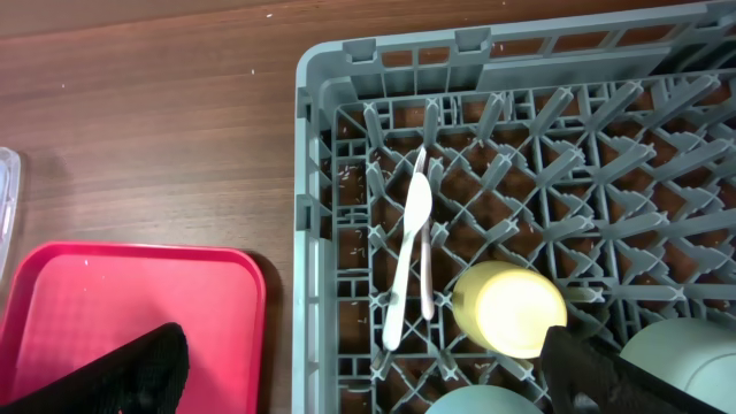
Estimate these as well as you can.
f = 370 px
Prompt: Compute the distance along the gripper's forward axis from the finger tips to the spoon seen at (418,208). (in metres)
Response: 0.223 metres ahead.

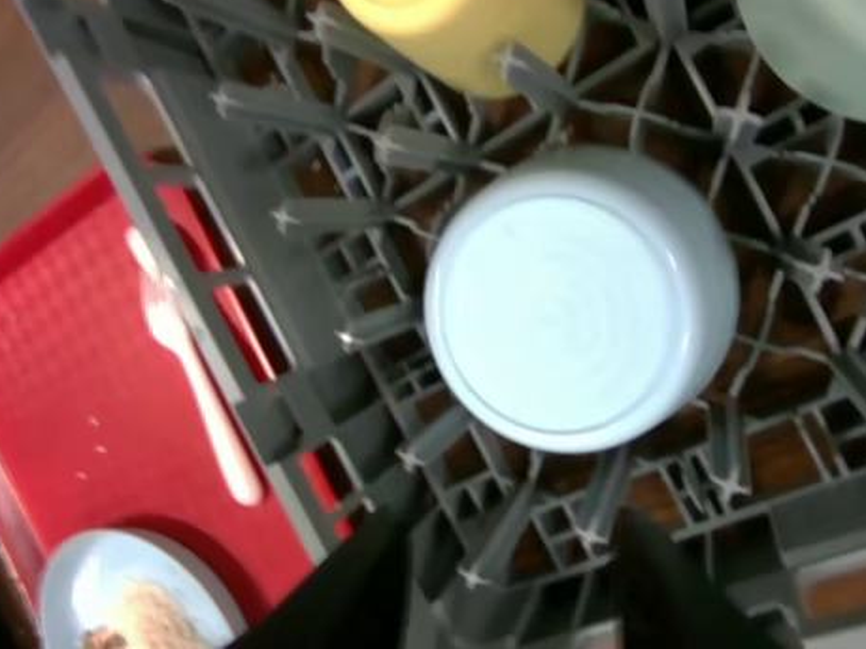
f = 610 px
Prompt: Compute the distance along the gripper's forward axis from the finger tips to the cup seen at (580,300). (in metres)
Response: 0.112 metres ahead.

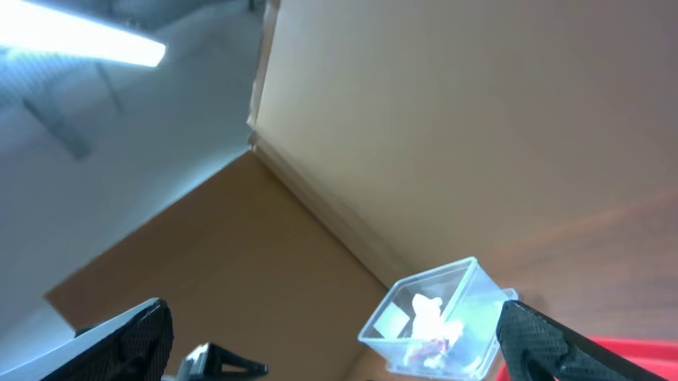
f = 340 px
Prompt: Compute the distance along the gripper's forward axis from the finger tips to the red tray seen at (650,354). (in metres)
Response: 0.176 metres ahead.

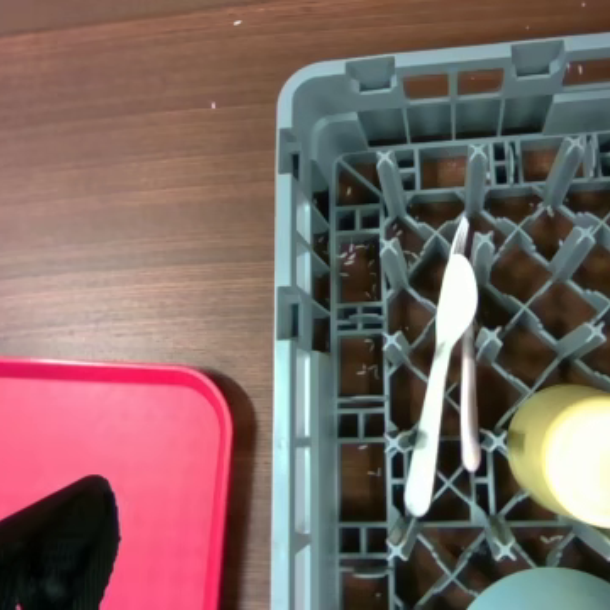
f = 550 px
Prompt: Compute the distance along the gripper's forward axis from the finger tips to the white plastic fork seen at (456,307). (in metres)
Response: 0.223 metres ahead.

